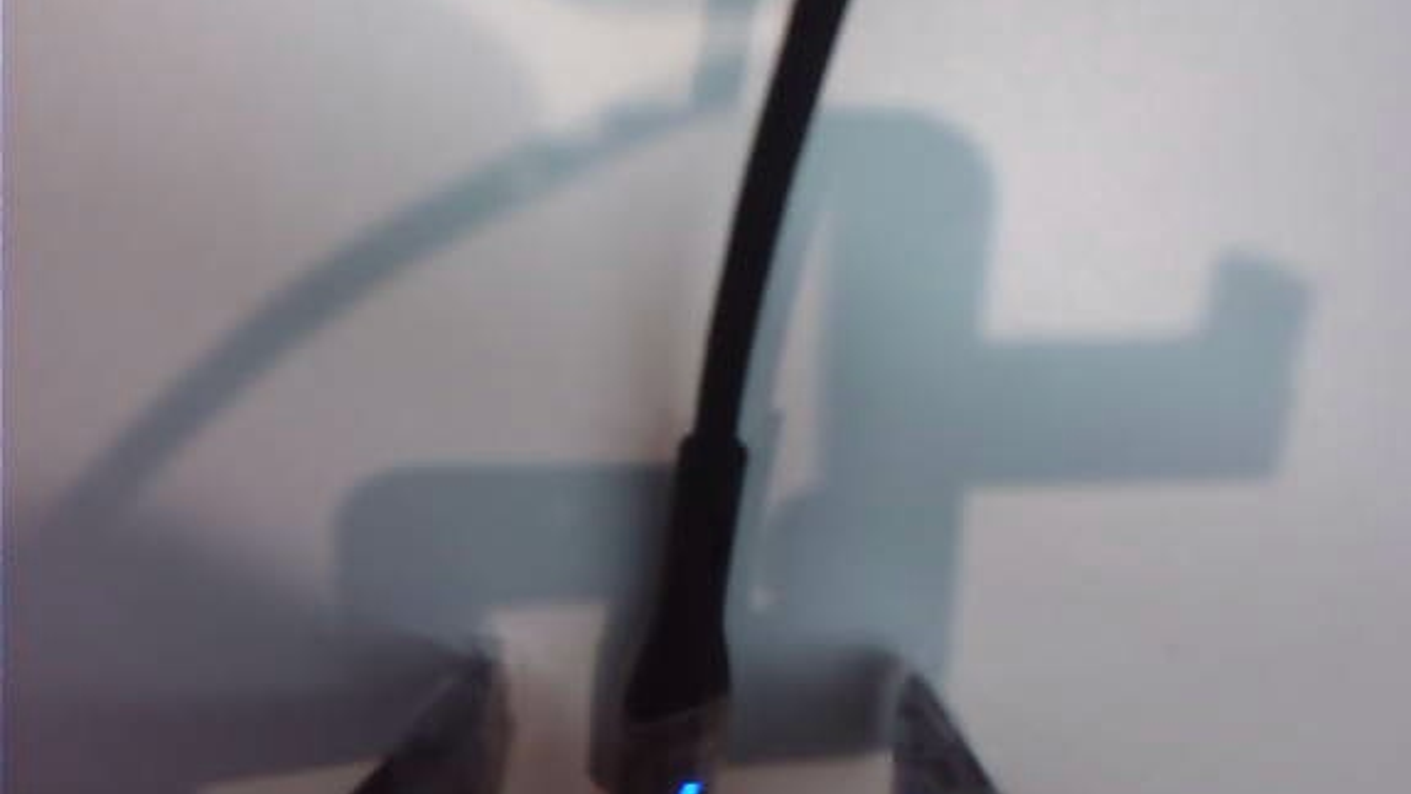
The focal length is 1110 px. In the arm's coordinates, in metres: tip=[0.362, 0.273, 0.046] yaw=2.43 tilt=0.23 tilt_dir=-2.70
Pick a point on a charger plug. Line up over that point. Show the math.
Charger plug: at (682, 679)
Where the gripper would land: (696, 681)
Offset right in the picture ≈ -0.001 m
Offset up in the picture ≈ 0.002 m
Picture right, in the arm's axes = (cos(yaw), sin(yaw)) = (cos(2.43), sin(2.43)) = (-0.757, 0.653)
Picture up, in the arm's axes = (-sin(yaw), cos(yaw)) = (-0.653, -0.757)
Move = offset right × picture right + offset up × picture up = -0.001 × (-0.757, 0.653) + 0.002 × (-0.653, -0.757) = (-0.001, -0.002) m
Goal = tip + move = (0.362, 0.273) + (-0.001, -0.002) = (0.361, 0.271) m
Distance to move = √((-0.001)² + (-0.002)²) = 0.002 m
Lined up already (within 0.02 m)? 0.002 < 0.02, so yes
